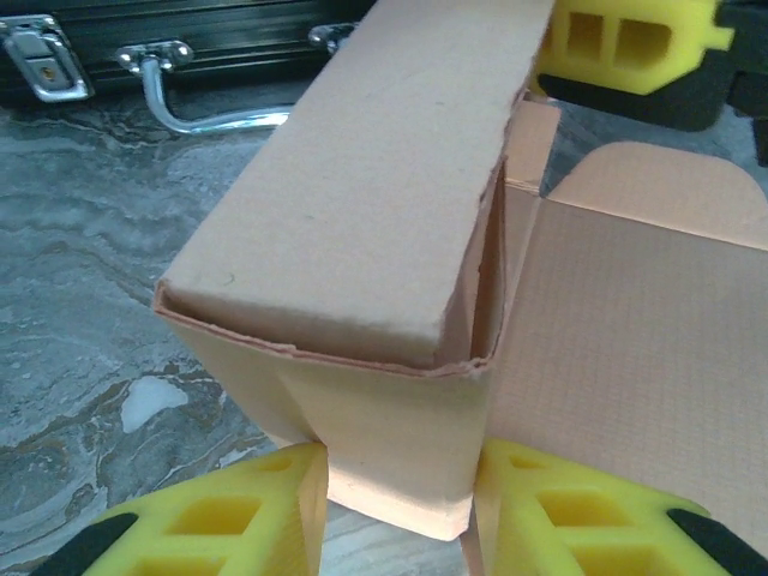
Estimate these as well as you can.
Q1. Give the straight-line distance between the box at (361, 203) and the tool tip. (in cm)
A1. I'd put it at 5.3 cm.

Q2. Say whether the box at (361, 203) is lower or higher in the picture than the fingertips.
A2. The box at (361, 203) is higher in the picture.

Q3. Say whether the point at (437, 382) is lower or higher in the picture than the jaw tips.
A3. The point at (437, 382) is higher in the picture.

